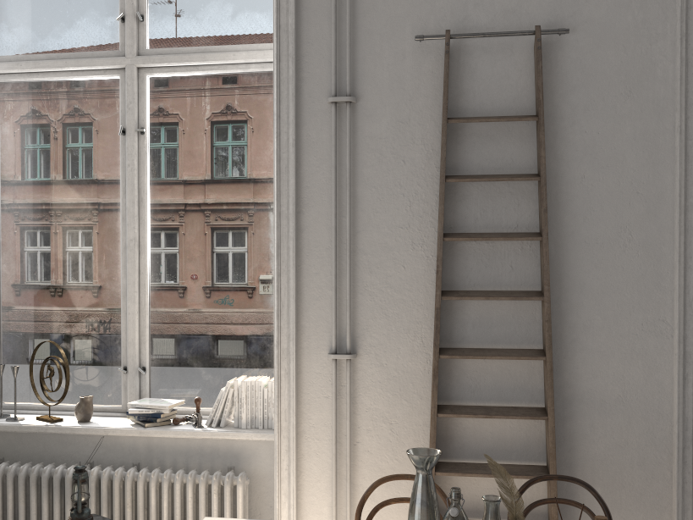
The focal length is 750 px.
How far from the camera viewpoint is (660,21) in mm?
3279

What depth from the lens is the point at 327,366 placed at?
11.3ft

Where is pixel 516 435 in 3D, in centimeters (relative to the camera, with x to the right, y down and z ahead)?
(76, 78, 333)

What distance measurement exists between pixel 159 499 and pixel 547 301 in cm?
211

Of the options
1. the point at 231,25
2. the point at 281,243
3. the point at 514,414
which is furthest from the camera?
the point at 231,25

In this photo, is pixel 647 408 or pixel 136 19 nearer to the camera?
pixel 647 408

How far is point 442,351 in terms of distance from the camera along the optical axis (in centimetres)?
332

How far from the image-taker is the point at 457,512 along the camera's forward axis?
2.25 metres

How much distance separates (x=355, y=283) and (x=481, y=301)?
57cm

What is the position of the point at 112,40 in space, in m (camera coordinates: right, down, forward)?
(-1.29, -1.20, 4.12)

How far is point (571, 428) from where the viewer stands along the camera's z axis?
330 cm

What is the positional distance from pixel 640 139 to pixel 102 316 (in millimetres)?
2864

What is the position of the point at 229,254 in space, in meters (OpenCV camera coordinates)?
(-0.63, -0.03, 4.03)

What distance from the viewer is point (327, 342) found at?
3.44 metres

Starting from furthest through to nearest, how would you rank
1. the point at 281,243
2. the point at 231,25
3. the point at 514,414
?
1. the point at 231,25
2. the point at 281,243
3. the point at 514,414

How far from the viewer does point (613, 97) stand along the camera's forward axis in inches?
130

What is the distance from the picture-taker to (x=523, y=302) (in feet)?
10.9

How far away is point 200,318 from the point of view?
13.3 feet

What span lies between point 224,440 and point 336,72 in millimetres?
1890

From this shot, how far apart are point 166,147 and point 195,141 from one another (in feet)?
0.54

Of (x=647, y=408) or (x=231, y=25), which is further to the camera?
(x=231, y=25)

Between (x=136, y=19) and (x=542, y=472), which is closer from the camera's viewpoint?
(x=542, y=472)

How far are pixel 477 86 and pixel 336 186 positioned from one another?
0.77 m
